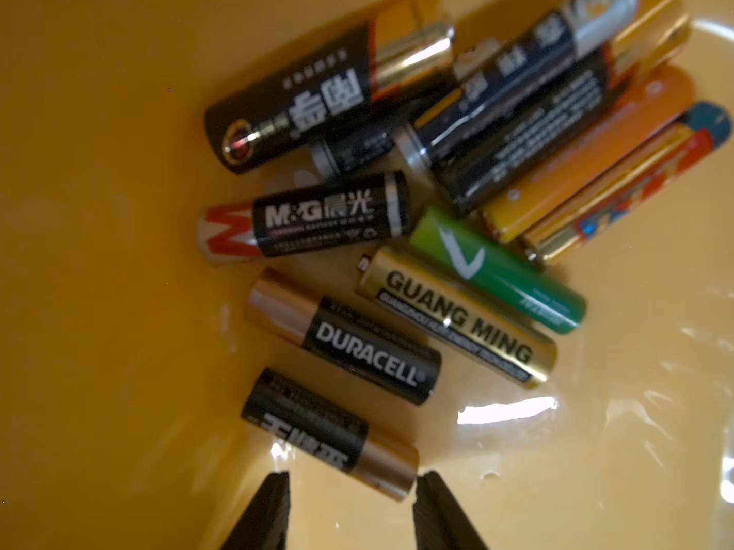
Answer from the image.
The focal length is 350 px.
How much up-down offset separates the black-and-copper battery @ <330, 433> from the TCP's approach line in the tool frame?
Answer: up: 0.7 inches
